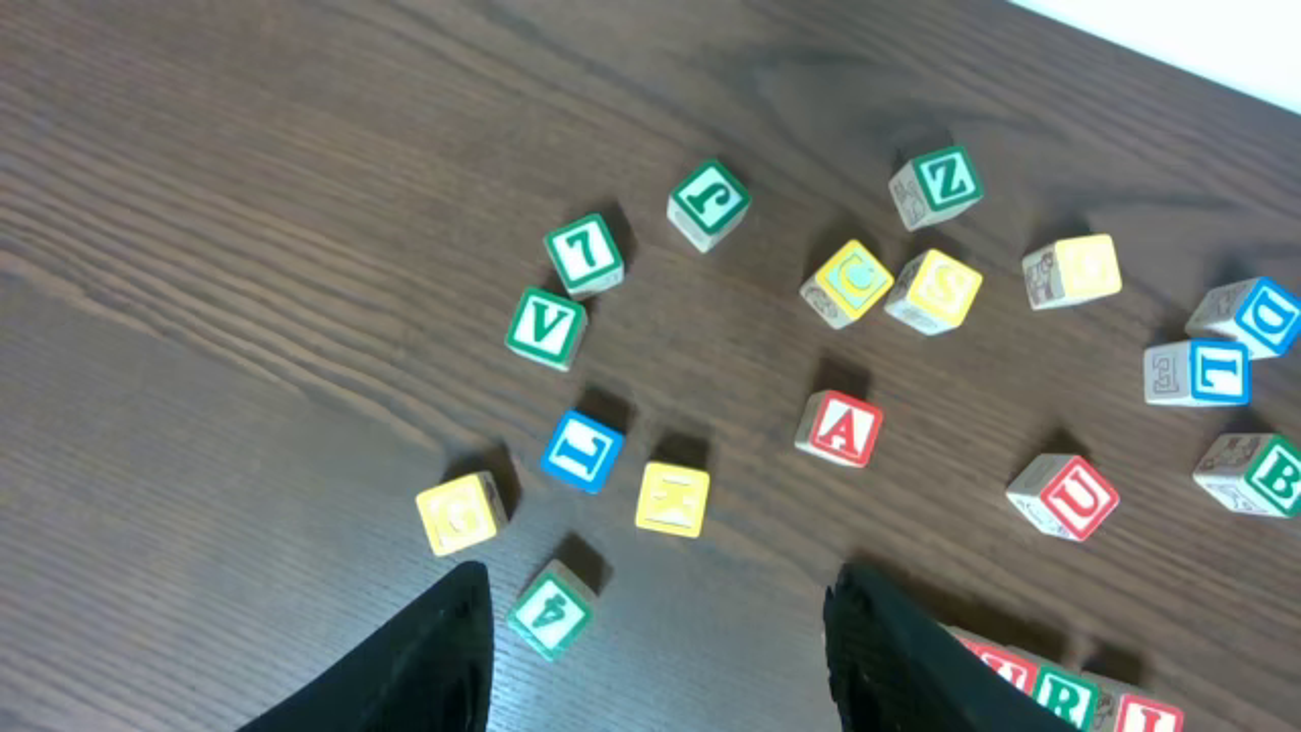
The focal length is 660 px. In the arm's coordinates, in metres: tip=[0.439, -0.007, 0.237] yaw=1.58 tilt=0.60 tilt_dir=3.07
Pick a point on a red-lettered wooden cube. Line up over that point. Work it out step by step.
Red-lettered wooden cube: pixel (1064, 497)
Going straight down, the gripper lands at: (623, 499)
Gap right in the image ≈ 0.209 m
Gap up in the image ≈ 0.005 m
Image right, in the arm's axes = (cos(yaw), sin(yaw)) = (cos(1.58), sin(1.58)) = (-0.009, 1.000)
Image up, in the arm's axes = (-sin(yaw), cos(yaw)) = (-1.000, -0.009)
Move = gap right × image right + gap up × image up = 0.209 × (-0.009, 1.000) + 0.005 × (-1.000, -0.009) = (-0.007, 0.209) m
Goal = tip + move = (0.439, -0.007) + (-0.007, 0.209) = (0.432, 0.202) m
Distance to move = √((-0.007)² + 0.209²) = 0.209 m
Already lined up (within 0.02 m)? 0.209 ≥ 0.02, so no
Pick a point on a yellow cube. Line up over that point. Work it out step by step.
Yellow cube: pixel (675, 486)
Going straight down, the gripper lands at: (623, 499)
Gap right in the image ≈ 0.024 m
Gap up in the image ≈ 0.008 m
Image right, in the arm's axes = (cos(yaw), sin(yaw)) = (cos(1.58), sin(1.58)) = (-0.009, 1.000)
Image up, in the arm's axes = (-sin(yaw), cos(yaw)) = (-1.000, -0.009)
Move = gap right × image right + gap up × image up = 0.024 × (-0.009, 1.000) + 0.008 × (-1.000, -0.009) = (-0.008, 0.024) m
Goal = tip + move = (0.439, -0.007) + (-0.008, 0.024) = (0.431, 0.017) m
Distance to move = √((-0.008)² + 0.024²) = 0.025 m
Already lined up (within 0.02 m)? 0.025 ≥ 0.02, so no
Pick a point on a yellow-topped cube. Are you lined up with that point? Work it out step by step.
Yellow-topped cube: pixel (938, 287)
Going straight down, the gripper lands at: (623, 499)
Gap right in the image ≈ 0.151 m
Gap up in the image ≈ 0.105 m
Image right, in the arm's axes = (cos(yaw), sin(yaw)) = (cos(1.58), sin(1.58)) = (-0.009, 1.000)
Image up, in the arm's axes = (-sin(yaw), cos(yaw)) = (-1.000, -0.009)
Move = gap right × image right + gap up × image up = 0.151 × (-0.009, 1.000) + 0.105 × (-1.000, -0.009) = (-0.106, 0.150) m
Goal = tip + move = (0.439, -0.007) + (-0.106, 0.150) = (0.333, 0.143) m
Distance to move = √((-0.106)² + 0.150²) = 0.184 m
Lined up (within 0.02 m)? 0.184 ≥ 0.02, so no
